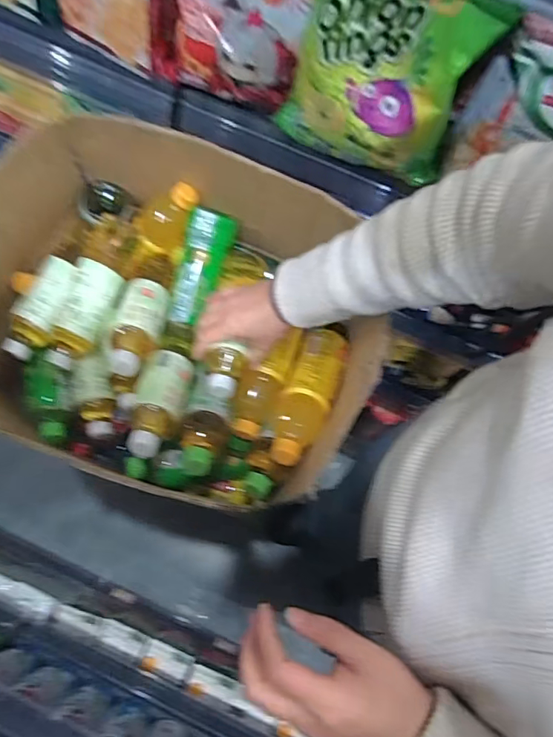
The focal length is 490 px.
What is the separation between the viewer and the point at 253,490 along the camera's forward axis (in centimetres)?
57.5

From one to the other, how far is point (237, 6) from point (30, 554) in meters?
1.120

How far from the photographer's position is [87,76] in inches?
25.30

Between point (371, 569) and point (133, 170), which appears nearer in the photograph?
point (371, 569)

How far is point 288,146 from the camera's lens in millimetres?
622

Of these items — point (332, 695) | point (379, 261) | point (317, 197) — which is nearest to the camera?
point (332, 695)

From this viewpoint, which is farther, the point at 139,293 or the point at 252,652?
the point at 139,293

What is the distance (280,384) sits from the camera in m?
0.652

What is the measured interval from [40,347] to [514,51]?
0.604 meters

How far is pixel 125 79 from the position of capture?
0.636 meters

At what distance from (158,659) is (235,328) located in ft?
2.259

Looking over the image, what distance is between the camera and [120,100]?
648 mm

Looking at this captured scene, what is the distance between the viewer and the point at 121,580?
3.734 ft

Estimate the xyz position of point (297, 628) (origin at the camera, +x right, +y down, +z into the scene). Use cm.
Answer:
(1.3, 17.6, 31.2)

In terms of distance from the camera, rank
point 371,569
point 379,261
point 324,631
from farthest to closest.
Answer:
point 379,261
point 371,569
point 324,631

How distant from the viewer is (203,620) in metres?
1.170

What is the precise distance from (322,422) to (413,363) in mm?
373

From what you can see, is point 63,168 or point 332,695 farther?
point 63,168

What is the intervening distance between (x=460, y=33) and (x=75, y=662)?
0.912 meters

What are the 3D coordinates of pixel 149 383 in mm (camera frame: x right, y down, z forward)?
(-157, 22, 594)

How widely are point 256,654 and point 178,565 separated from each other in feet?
3.234

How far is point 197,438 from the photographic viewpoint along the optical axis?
0.584 metres

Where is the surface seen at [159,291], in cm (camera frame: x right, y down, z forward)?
(-16.3, -10.0, 68.7)
